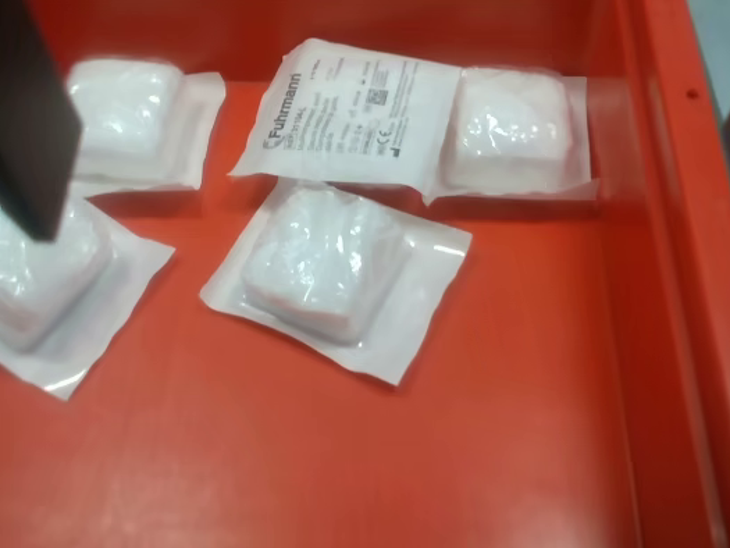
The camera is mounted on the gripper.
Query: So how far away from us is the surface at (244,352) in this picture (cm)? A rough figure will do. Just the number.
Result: 32
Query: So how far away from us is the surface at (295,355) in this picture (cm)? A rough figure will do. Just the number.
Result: 32
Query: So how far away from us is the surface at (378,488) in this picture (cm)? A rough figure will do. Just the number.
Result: 29
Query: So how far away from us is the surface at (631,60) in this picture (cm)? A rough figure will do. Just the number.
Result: 31
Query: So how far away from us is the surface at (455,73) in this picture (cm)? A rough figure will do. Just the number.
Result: 35
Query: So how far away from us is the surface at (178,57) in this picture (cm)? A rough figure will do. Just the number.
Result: 39
